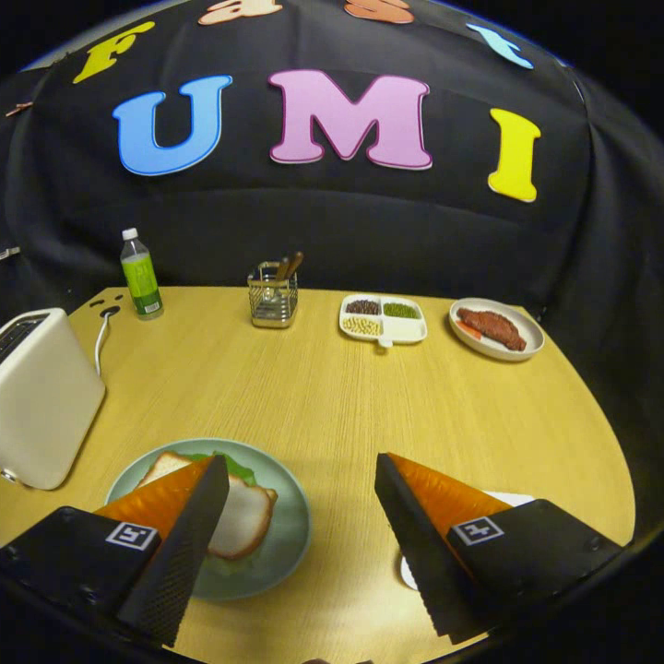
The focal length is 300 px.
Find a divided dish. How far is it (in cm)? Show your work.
Position in the image: (382, 319)
Endpoints: (338, 319), (425, 322)
Apparent size = √((425 − 338)² + (322 − 319)²) = 87 px
Actual size ≈ 15.7 cm
Depth = focal length × actual size / apparent size = 300 × 15.7 / 87 = 54.1 cm
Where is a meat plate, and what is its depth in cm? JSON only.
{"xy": [495, 328], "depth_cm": 47.5}
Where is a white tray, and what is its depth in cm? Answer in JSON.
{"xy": [517, 499], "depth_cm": 22.0}
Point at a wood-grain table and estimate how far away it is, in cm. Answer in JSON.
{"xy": [305, 396], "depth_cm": 38.7}
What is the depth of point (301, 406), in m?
0.372
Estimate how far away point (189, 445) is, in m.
0.284
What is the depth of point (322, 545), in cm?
21.3
